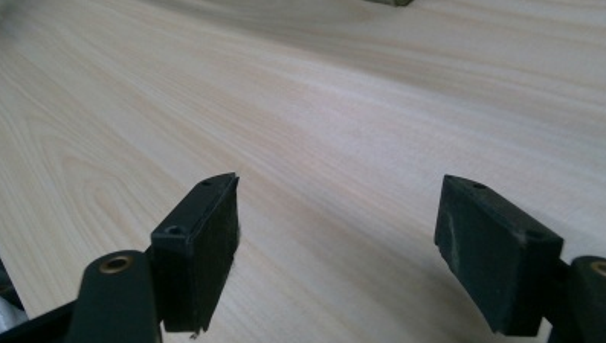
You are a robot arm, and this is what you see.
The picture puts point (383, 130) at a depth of fifteen centimetres.
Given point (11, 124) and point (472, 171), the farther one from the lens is point (11, 124).
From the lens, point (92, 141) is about twenty-three centimetres away.
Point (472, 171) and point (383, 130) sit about four centimetres from each other.
